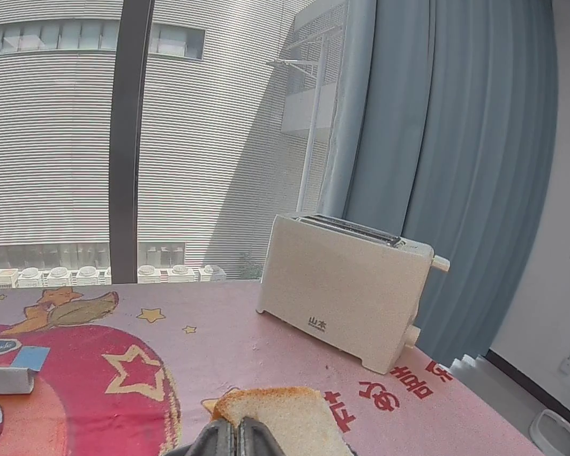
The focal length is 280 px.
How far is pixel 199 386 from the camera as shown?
0.837 feet

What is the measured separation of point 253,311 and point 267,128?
0.582 metres

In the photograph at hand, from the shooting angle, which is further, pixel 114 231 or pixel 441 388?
pixel 114 231

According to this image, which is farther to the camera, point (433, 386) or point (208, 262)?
point (208, 262)

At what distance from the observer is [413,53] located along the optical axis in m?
0.731

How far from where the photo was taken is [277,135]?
0.853 m

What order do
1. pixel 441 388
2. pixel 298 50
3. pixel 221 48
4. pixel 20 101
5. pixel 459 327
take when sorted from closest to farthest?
pixel 441 388 < pixel 20 101 < pixel 221 48 < pixel 298 50 < pixel 459 327

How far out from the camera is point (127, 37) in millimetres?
566

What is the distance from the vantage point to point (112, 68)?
594mm

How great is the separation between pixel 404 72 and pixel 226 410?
2.949 ft

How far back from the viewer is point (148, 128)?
0.678m

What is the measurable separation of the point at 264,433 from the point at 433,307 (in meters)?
1.447

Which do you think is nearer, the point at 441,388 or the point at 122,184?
the point at 441,388

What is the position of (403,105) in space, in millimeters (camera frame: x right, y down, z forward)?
(333, -345, 763)

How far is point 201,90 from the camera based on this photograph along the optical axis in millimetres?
721

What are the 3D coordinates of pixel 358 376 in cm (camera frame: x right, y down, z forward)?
(10.0, 18.5, 32.9)

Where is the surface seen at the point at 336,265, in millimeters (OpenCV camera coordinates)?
(67, 48, 369)

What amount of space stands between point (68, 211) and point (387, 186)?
887 mm

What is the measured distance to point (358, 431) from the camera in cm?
24.0

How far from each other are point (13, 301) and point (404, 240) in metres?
0.601

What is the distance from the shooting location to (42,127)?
0.543 m

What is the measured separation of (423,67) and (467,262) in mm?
966

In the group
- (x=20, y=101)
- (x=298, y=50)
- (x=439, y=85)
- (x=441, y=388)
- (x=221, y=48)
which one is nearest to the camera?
(x=441, y=388)
